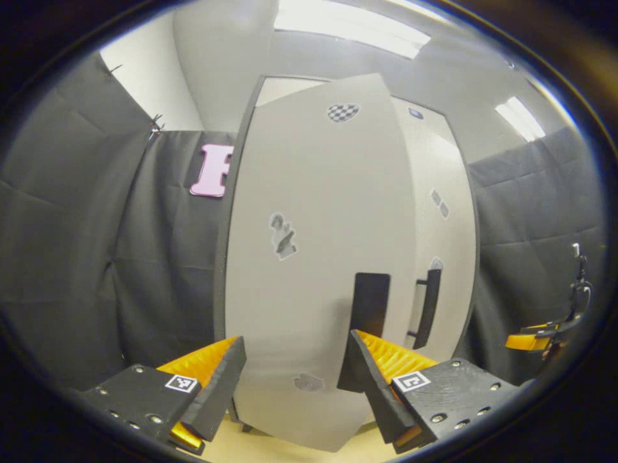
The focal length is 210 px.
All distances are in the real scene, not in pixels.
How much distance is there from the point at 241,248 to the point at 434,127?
1.924ft

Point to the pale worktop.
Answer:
[271,447]

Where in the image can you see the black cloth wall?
(72, 244)

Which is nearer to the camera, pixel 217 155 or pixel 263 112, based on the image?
pixel 263 112

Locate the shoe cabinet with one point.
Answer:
(445, 212)

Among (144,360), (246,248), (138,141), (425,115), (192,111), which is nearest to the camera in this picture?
(246,248)

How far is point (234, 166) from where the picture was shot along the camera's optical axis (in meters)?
0.343

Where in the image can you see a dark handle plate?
(370, 303)

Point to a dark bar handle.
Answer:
(428, 309)

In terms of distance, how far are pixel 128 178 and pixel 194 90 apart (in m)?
2.007

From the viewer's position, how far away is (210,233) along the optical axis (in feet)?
2.924

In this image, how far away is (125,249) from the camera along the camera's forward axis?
0.697 metres

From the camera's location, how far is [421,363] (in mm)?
77

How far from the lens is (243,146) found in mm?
351

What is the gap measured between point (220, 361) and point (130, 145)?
1262 mm

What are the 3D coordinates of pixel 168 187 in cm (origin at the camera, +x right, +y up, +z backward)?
(-71.8, 26.3, -85.6)

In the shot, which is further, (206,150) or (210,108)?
(210,108)

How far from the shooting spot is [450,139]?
41.9 cm

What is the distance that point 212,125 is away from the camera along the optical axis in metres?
2.480

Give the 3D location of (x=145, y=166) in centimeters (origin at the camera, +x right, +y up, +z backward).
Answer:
(-89.5, 42.2, -81.8)

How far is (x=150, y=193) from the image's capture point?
80.9 cm

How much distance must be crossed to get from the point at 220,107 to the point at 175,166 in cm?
201.3
